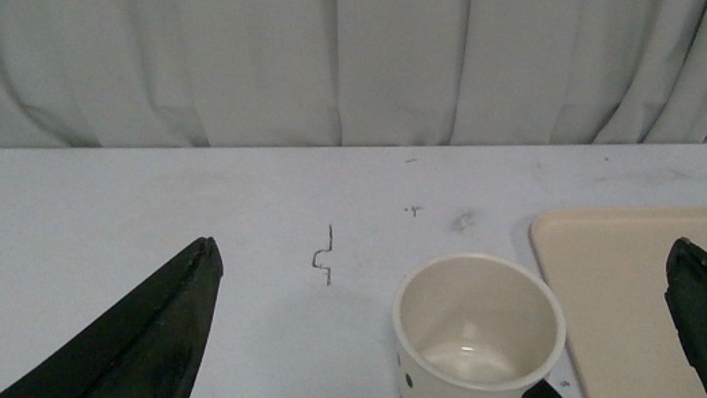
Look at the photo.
[request] how far do I still have to push forward to be even with the mug
(in cm) No need to be exact. Number only.
[reply] 18
[request] Determine if the mug is positioned left of the end effector. (Y/N)
[reply] N
[request] In this camera frame, is the mug above or below where the gripper is pointing, i.e. should it move up or down?
[reply] down
